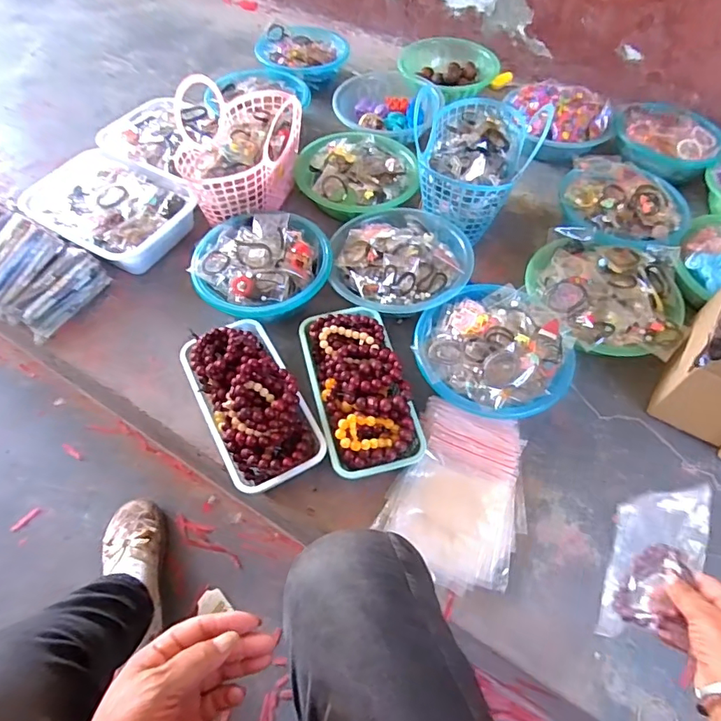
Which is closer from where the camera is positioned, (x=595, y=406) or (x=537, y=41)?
(x=595, y=406)

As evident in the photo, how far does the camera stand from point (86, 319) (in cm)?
81.8

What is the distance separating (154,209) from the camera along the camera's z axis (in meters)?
0.862

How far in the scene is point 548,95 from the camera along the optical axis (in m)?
1.055

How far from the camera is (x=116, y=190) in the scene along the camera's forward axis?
2.866ft

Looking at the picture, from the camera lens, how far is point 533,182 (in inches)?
40.92

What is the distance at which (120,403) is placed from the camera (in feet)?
2.496

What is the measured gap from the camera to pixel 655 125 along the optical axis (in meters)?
1.006

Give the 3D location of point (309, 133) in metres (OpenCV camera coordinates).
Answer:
(-0.122, -0.540, 1.159)

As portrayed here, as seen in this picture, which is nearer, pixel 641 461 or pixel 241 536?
pixel 641 461

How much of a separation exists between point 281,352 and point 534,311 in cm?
38.2

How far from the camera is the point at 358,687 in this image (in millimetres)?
360

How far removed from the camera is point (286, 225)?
81.3 centimetres

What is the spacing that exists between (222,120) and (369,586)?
0.826 metres

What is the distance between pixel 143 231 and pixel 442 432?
605 millimetres

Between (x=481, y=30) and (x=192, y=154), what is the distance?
2.778ft

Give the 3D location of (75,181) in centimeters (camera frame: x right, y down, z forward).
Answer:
(-51.4, -32.3, 88.0)

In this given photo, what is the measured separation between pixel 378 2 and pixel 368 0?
36mm

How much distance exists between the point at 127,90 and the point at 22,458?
0.876m

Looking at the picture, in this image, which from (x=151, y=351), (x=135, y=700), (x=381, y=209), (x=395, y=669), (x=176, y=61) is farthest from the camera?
(x=176, y=61)

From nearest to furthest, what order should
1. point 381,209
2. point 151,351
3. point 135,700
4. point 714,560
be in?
point 135,700 < point 714,560 < point 151,351 < point 381,209

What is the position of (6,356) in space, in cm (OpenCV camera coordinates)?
(-70.5, -0.8, 97.0)

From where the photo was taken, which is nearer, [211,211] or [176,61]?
[211,211]
